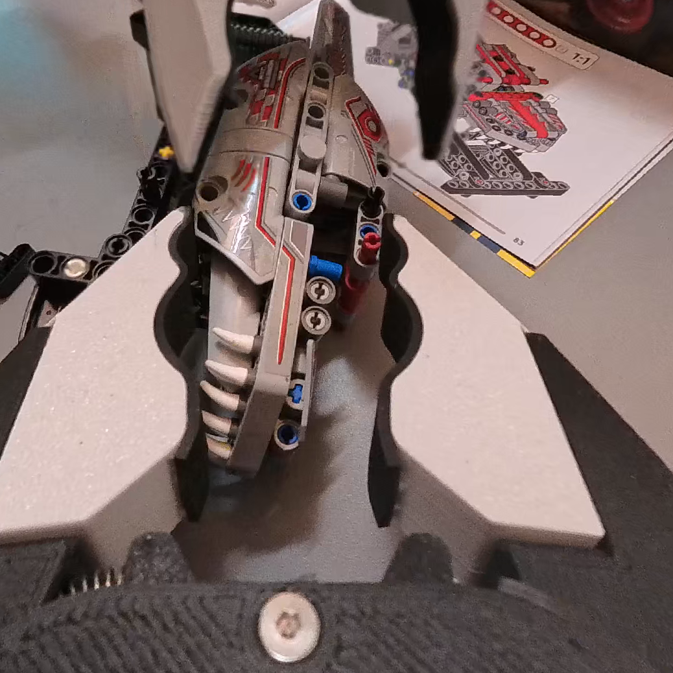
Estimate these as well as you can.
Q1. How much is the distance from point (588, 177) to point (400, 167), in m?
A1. Around 0.074 meters.

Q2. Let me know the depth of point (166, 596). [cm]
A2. Around 5.4 centimeters.

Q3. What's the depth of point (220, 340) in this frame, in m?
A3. Around 0.122 meters.

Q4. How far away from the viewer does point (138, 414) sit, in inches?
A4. Around 3.0 inches.

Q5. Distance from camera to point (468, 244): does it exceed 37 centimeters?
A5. No.

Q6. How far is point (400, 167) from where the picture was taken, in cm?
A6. Around 22.0 centimeters.

